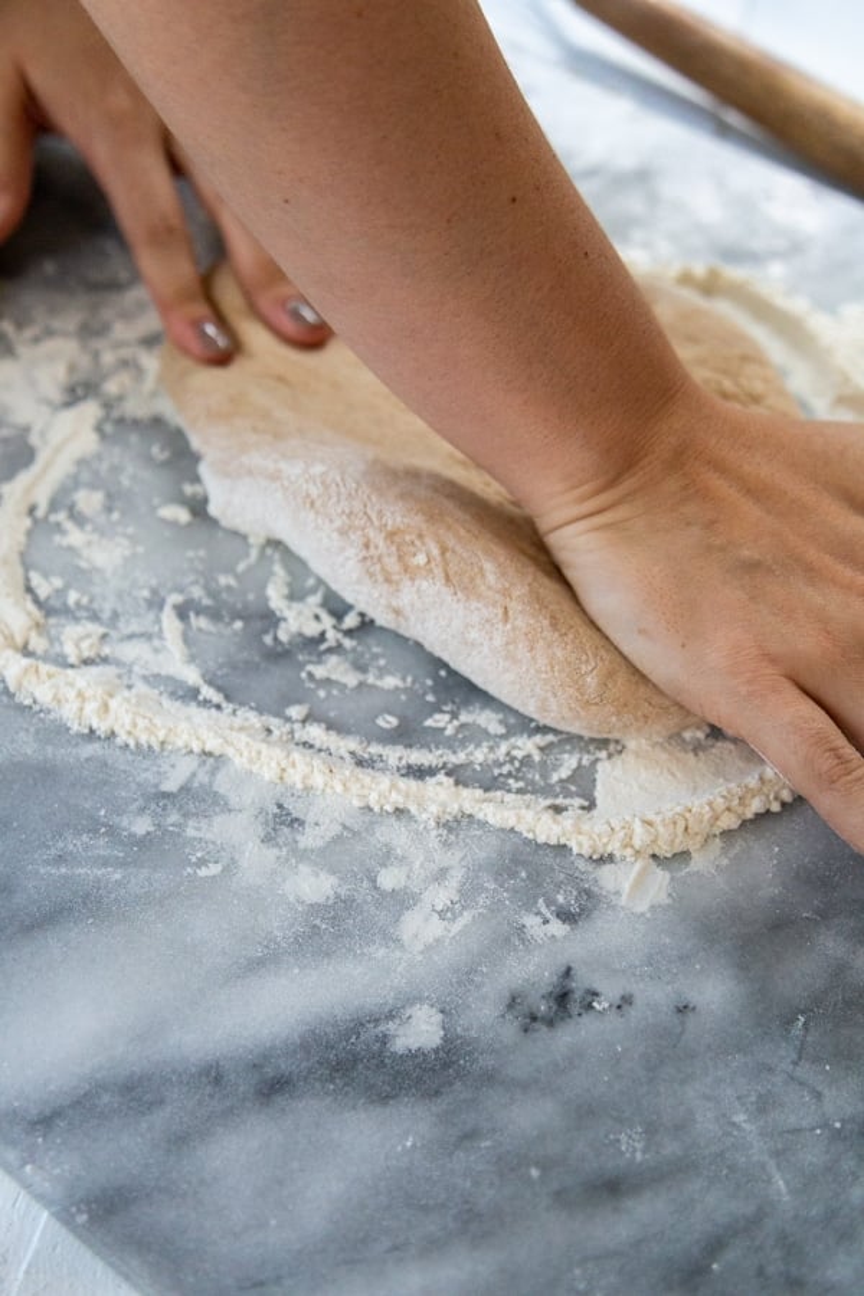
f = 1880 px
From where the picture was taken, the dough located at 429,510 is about 62.8 cm away.
